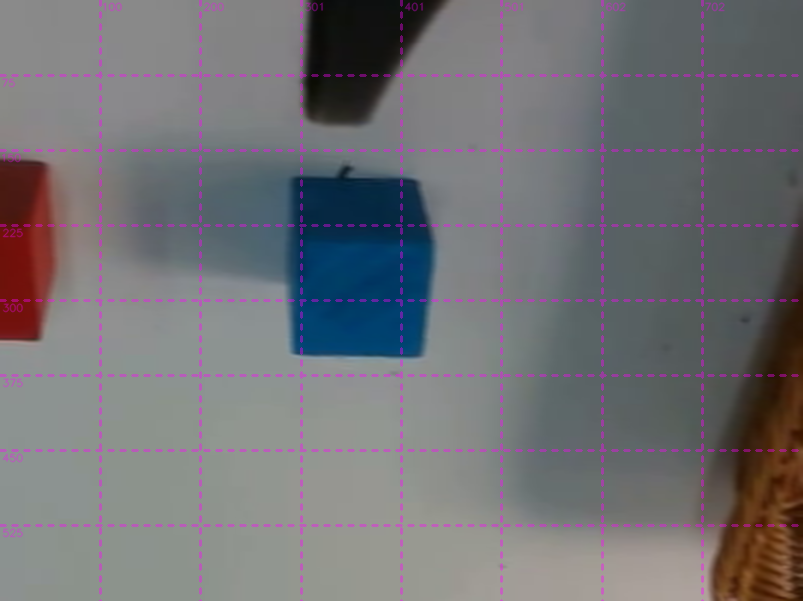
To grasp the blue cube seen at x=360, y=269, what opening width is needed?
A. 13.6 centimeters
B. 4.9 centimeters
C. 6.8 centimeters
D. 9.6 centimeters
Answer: B
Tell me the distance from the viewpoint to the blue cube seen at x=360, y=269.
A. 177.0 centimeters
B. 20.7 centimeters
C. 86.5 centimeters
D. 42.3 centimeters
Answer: D
